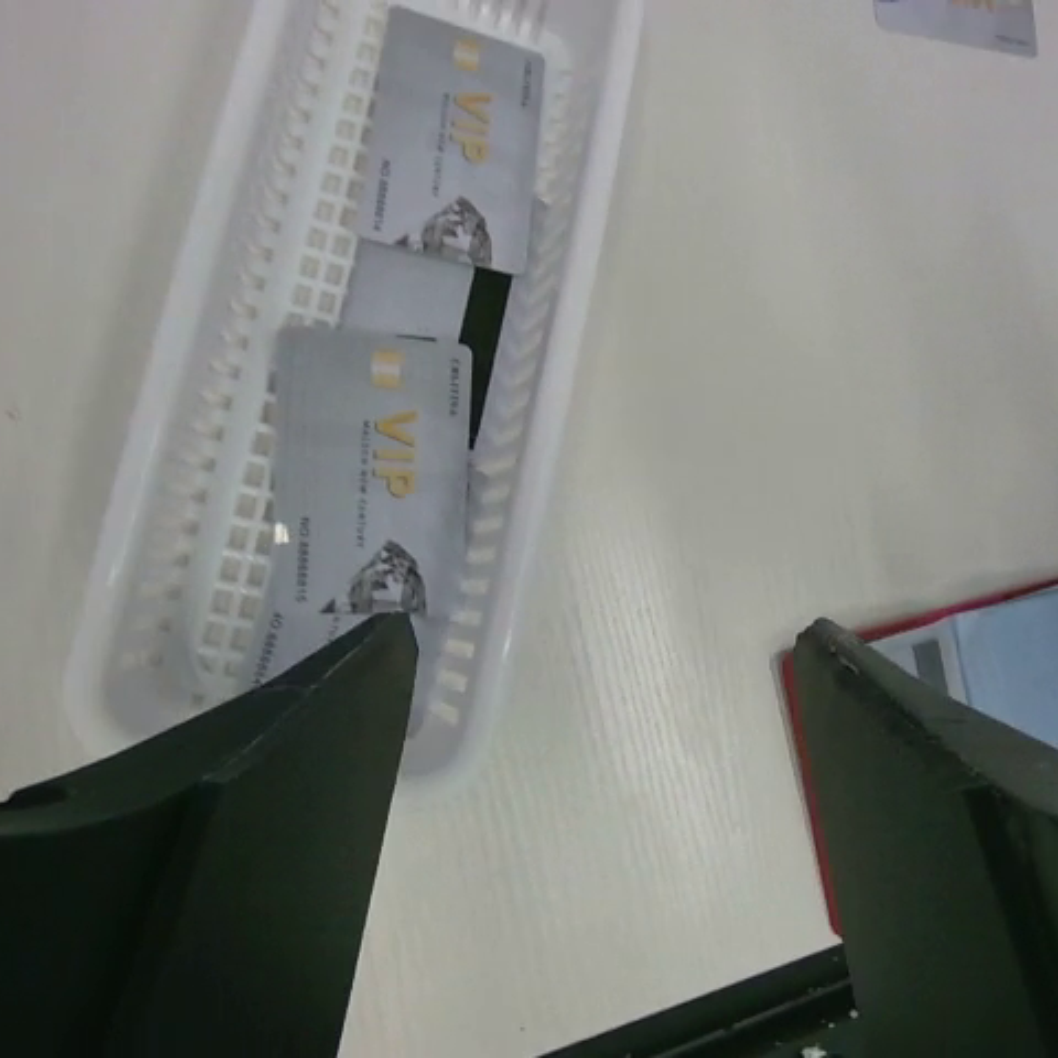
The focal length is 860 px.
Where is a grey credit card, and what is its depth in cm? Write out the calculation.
Position in the image: (457, 109)
Edge pixels: (372, 129), (536, 150)
Apparent size = sqrt((536 - 372)^2 + (150 - 129)^2) = 165 px
True size ≈ 5.4 cm
Distance from the camera = focal length * true size / apparent size = 860 * 5.4 / 165 = 28.1 cm
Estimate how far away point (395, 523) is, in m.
0.262
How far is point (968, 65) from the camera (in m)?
0.365
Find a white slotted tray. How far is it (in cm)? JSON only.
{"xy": [181, 560], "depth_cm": 24.7}
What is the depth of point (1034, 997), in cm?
6.7
